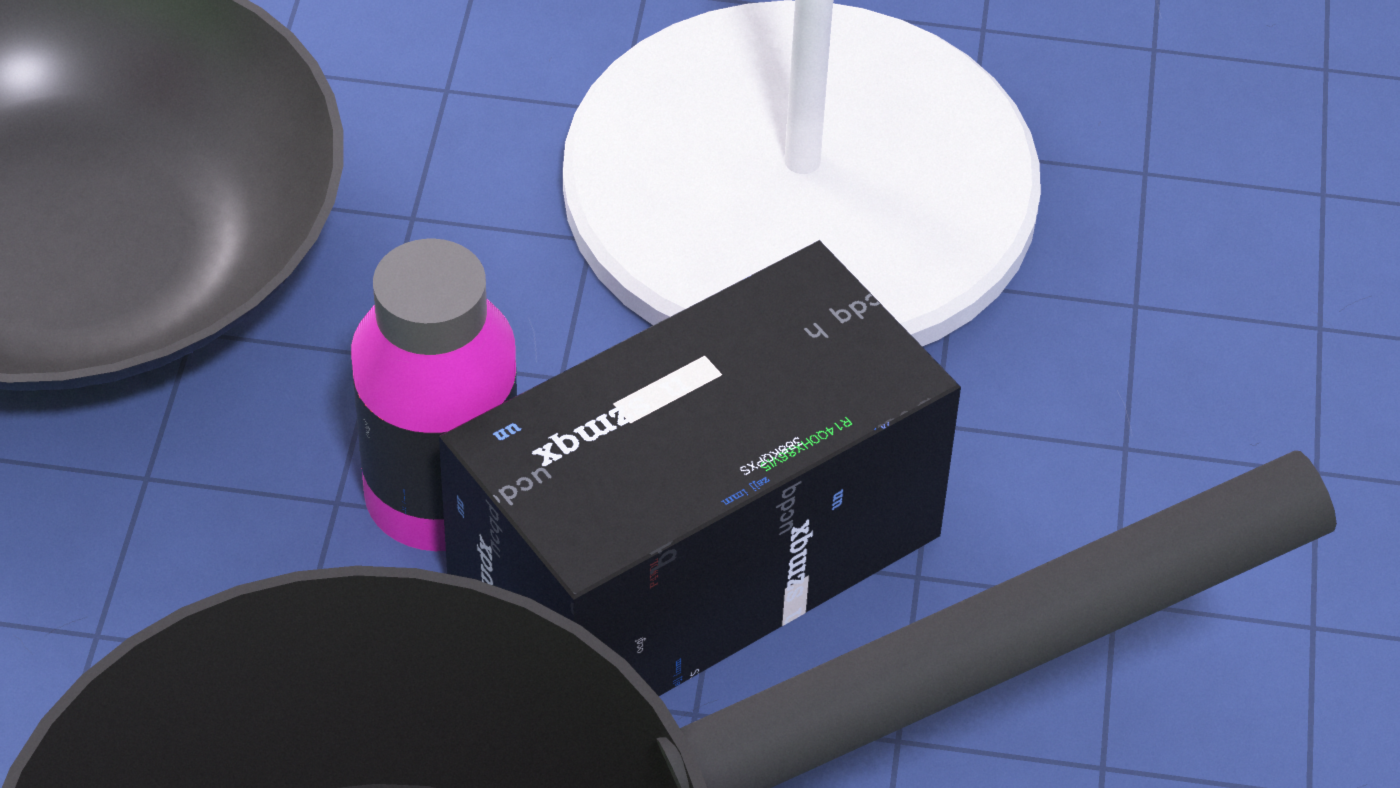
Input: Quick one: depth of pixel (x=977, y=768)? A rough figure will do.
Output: Approx. 87 centimetres.
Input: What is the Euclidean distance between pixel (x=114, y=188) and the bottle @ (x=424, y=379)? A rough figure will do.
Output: Approx. 18 centimetres.
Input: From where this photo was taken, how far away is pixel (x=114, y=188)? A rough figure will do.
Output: Approx. 99 centimetres.
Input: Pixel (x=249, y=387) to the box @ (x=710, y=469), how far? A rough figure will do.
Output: Approx. 17 centimetres.
